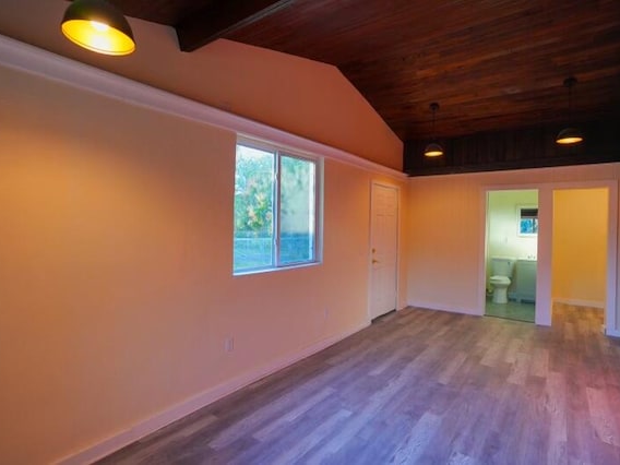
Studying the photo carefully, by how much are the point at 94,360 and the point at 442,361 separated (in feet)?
10.5

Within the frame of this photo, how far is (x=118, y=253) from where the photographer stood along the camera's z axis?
2.30 metres

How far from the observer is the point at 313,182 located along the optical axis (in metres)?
4.09

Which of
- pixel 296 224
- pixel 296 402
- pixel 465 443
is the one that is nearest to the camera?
pixel 465 443

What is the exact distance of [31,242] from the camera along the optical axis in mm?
1945

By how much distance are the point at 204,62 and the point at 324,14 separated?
1.11 meters

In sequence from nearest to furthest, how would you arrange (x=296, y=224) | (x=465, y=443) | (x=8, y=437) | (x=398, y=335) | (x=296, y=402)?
(x=8, y=437) → (x=465, y=443) → (x=296, y=402) → (x=296, y=224) → (x=398, y=335)

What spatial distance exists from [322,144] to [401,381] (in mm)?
2614

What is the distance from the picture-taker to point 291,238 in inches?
150

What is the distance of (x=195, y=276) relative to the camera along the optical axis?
2755 mm

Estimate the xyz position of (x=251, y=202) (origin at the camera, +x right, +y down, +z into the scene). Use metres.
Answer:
(-0.55, -0.29, 3.31)

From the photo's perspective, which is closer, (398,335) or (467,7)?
(467,7)

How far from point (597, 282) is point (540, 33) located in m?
4.99

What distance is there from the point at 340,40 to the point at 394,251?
3421 millimetres

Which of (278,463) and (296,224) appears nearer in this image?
(278,463)

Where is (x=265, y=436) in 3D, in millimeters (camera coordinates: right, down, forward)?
(-304, 1416, 2408)

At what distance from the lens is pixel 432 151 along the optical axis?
445 cm

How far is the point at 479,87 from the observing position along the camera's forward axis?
421cm

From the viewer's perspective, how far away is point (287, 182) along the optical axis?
3734mm

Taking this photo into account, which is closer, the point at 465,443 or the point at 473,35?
the point at 465,443

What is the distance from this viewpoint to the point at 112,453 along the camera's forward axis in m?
2.24

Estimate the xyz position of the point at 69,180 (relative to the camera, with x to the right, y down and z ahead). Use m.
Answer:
(-1.41, -0.30, 2.08)

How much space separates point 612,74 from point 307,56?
3332 mm
